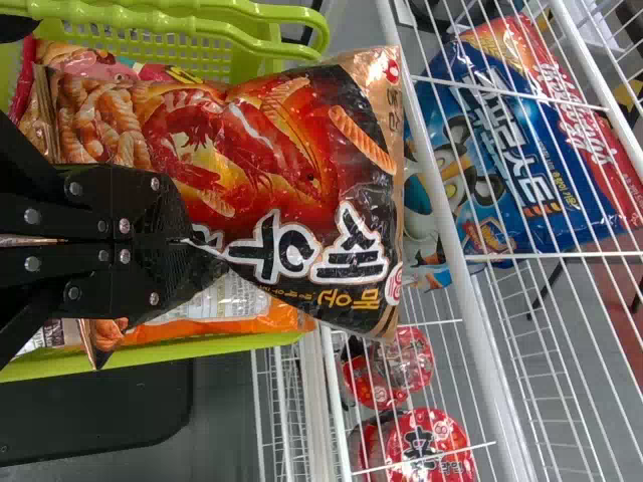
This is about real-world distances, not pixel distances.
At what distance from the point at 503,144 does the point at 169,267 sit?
1.222 ft

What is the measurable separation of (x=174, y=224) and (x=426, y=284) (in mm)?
442

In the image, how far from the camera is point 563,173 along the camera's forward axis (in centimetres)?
39.8

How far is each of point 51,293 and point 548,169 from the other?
0.427 metres

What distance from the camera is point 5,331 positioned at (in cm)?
9.1

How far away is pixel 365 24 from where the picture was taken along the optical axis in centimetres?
184.6

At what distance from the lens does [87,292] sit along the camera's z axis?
0.381 feet

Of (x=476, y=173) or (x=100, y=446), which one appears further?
(x=100, y=446)

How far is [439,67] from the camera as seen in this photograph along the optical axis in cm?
46.0

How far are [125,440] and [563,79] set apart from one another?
0.826 meters

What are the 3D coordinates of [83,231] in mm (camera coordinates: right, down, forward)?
(-70, -2, 114)

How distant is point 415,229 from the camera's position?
48.9cm

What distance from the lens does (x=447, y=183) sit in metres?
0.455

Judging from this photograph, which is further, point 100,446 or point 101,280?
point 100,446

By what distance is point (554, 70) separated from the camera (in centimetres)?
42.6

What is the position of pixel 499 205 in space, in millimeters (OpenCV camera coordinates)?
(182, -35, 412)

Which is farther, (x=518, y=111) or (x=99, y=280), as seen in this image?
(x=518, y=111)
